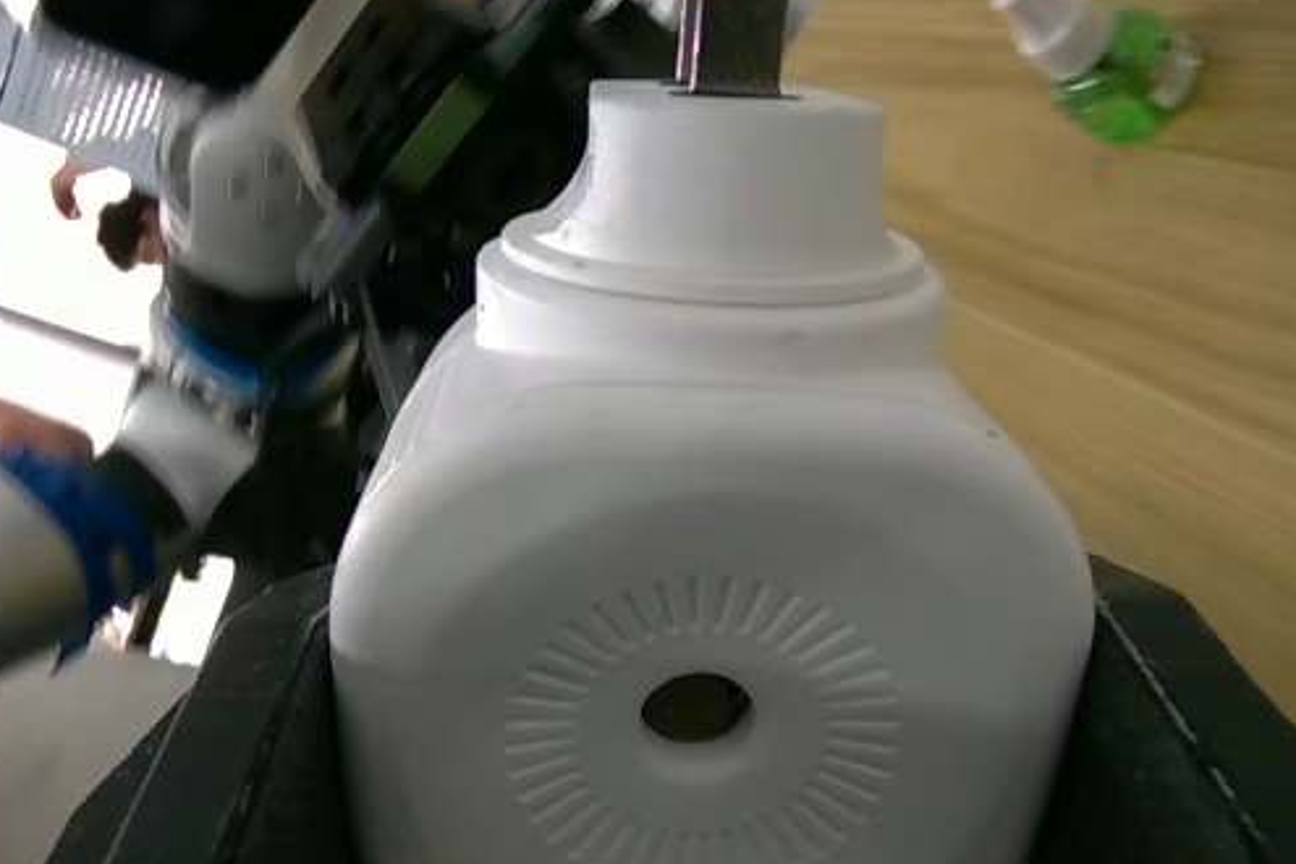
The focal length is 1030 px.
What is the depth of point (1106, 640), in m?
0.076
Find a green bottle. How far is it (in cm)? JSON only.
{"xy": [1121, 66], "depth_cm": 37.3}
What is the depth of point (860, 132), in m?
0.070
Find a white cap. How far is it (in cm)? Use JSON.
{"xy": [1064, 27], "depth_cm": 36.2}
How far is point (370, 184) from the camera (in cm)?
17.9
